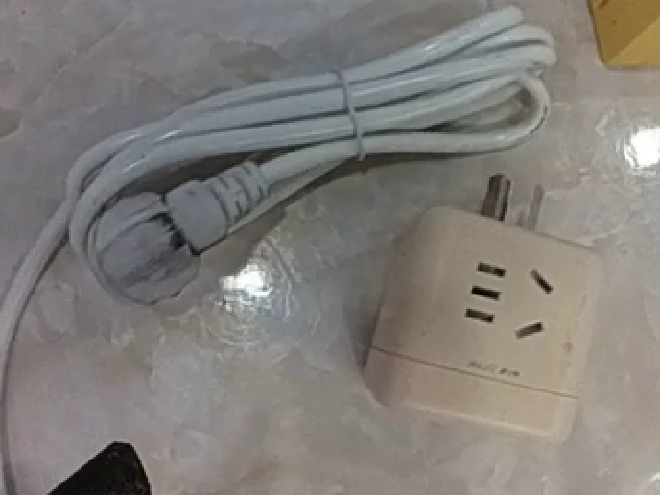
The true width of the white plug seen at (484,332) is 5.8 centimeters.
